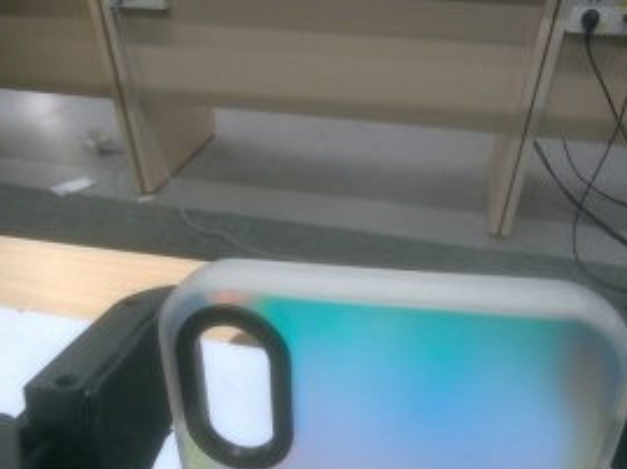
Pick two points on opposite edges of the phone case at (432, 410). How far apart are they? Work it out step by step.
Physical size: about 6.6 cm
Edge pixels: (173, 410), (625, 410)
Apparent size = 625 - 173 = 452 px
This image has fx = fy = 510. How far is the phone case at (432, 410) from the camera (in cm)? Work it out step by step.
Depth = focal length * physical size / apparent size = 510 * 6.6 / 452 = 7.4 cm
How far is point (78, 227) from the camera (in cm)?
158.8
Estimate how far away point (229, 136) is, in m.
2.157
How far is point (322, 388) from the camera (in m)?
0.073
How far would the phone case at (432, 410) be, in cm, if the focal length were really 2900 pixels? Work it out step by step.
Depth = focal length * physical size / apparent size = 2900 * 6.6 / 452 = 42.3 cm
